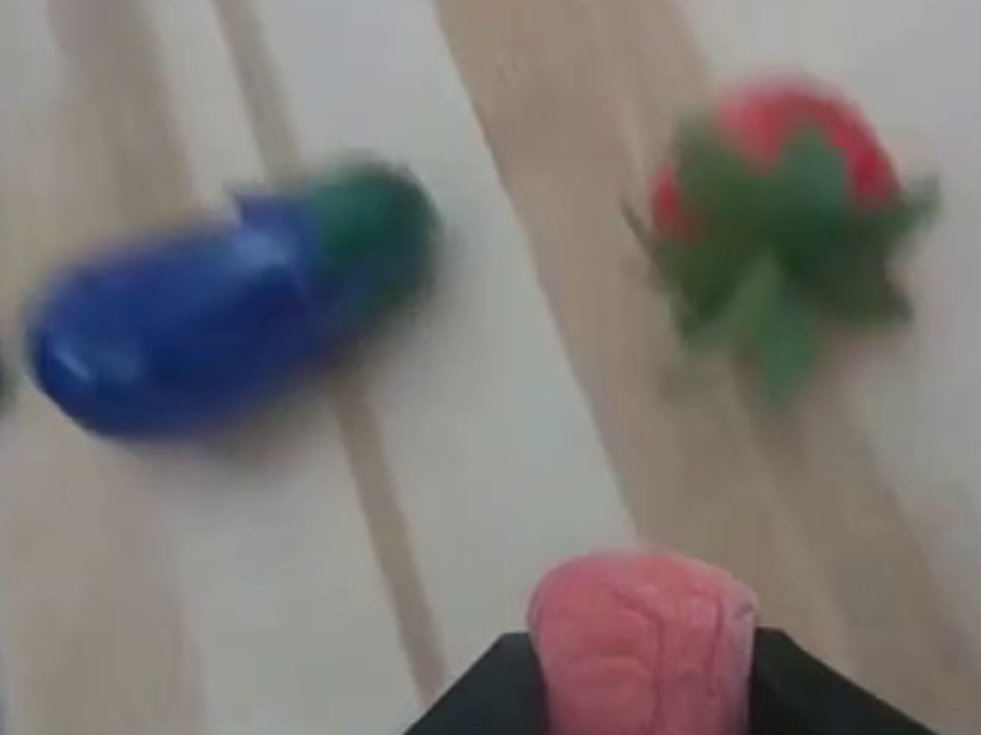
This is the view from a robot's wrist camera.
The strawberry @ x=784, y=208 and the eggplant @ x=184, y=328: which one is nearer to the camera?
The strawberry is in front.
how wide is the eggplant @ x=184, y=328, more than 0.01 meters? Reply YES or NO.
YES.
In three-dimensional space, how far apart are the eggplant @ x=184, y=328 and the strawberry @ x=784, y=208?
That's roughly 9.5 centimeters.
